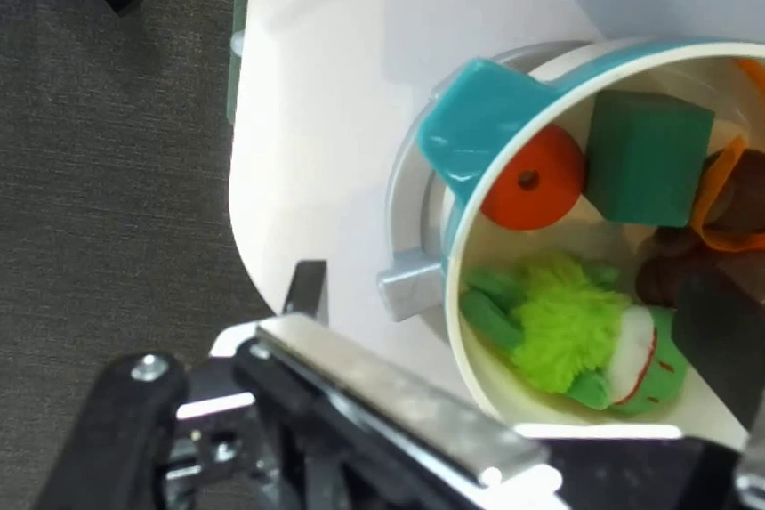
**What depth would a depth sensor at the camera report for the green block (inches)? No need to be exact. Tell me briefly.**
Roughly 7 inches from the viewpoint.

